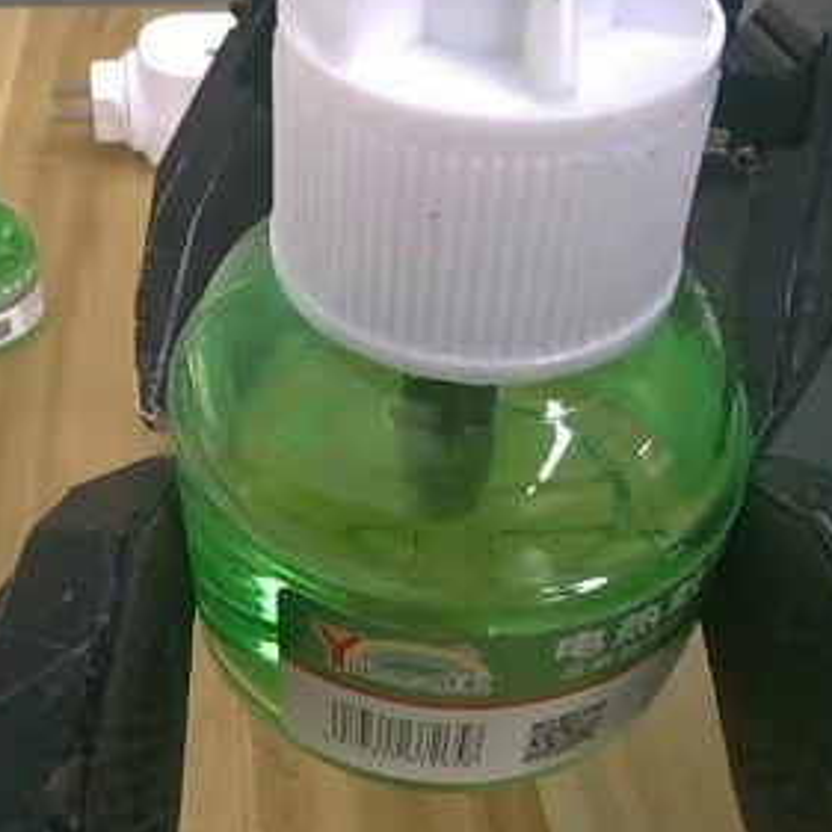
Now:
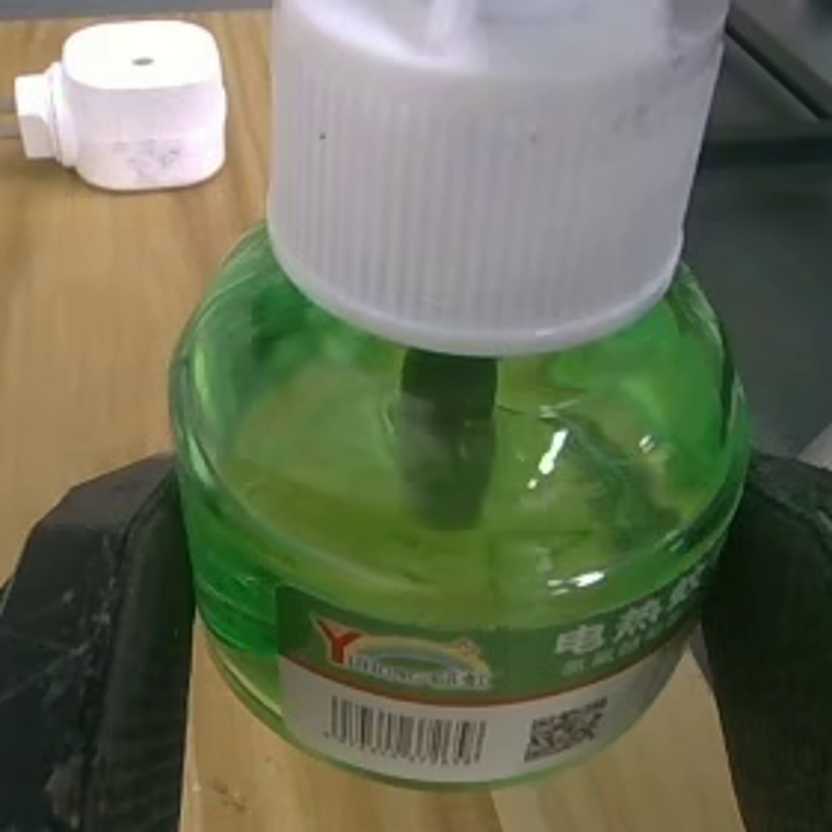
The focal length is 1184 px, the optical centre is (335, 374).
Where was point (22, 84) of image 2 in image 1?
[97, 68]
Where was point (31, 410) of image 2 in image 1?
[97, 384]
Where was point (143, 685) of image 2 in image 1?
on the gripper
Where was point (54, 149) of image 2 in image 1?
[125, 133]
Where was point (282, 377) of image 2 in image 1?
moved
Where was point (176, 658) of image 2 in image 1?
on the gripper
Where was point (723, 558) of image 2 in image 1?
on the gripper
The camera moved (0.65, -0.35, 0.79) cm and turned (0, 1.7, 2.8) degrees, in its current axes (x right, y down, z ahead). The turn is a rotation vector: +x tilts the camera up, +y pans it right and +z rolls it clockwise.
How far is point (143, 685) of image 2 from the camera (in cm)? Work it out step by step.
In image 1: it moves with the camera, so can't triangulate
Estimated depth: about 7.2 cm
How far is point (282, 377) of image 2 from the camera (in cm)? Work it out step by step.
In image 1: it moved, so can't triangulate
Estimated depth: about 7.4 cm
